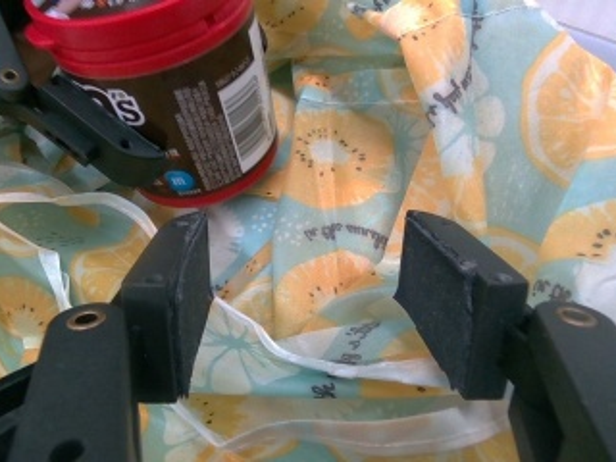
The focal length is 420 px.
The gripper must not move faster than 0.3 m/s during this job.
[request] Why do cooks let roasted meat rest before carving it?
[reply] Resting helps the meat keep more of its juices when it is cut.
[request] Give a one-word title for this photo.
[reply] Gripper
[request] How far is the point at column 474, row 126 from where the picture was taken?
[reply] 11.5 cm
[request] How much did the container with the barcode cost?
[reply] I can't tell its price from the photo.
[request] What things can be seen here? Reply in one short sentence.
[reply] There is a brown container with a red lid and base, a fruit-patterned fabric with white trim, and black gripper parts.
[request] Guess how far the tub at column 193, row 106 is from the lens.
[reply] 12.6 cm
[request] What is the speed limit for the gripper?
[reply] 0.3 m/s
